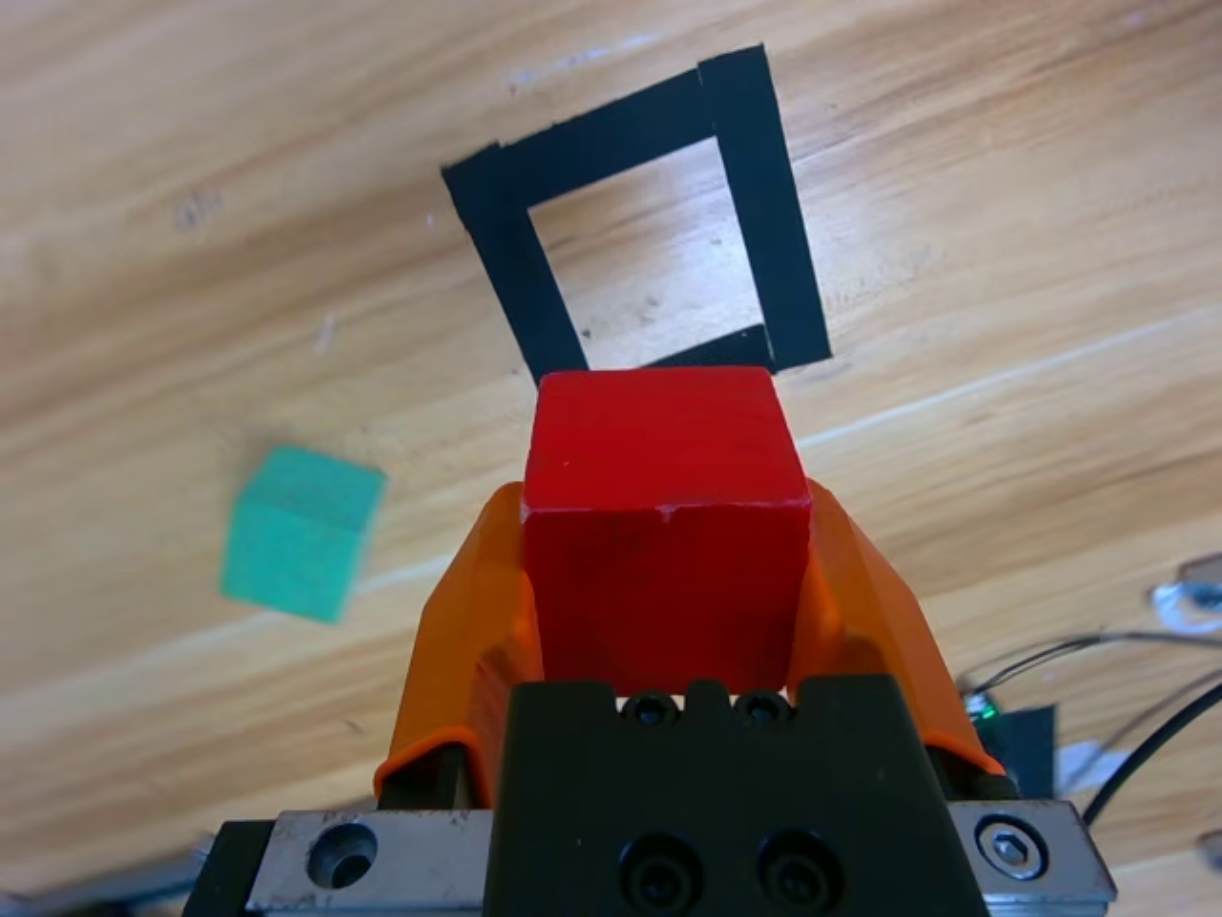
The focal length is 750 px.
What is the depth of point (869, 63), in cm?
22.1
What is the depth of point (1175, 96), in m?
0.228
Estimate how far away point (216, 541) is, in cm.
28.8
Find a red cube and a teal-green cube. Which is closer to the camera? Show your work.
Red cube: pixel (661, 518), depth ≈ 10.6 cm
Teal-green cube: pixel (298, 535), depth ≈ 24.1 cm
Comparison: 10.6 < 24.1
Closer: red cube
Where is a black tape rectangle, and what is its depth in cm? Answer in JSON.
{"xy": [636, 214], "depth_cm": 23.8}
